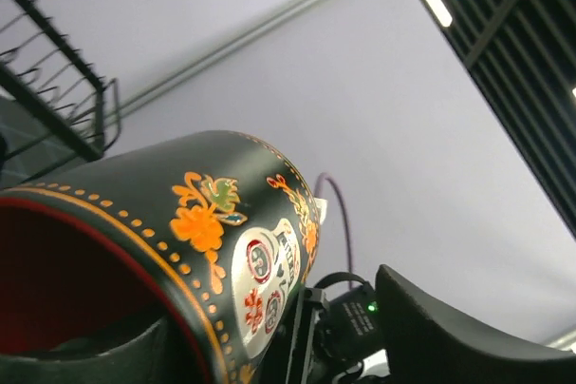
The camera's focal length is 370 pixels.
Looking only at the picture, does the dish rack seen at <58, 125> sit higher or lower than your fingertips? Higher.
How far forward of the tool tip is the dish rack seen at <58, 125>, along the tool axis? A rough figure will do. Approximately 9 inches.
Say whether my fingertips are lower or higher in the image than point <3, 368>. Higher.
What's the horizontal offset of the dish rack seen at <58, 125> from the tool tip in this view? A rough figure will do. Left: 9 inches.
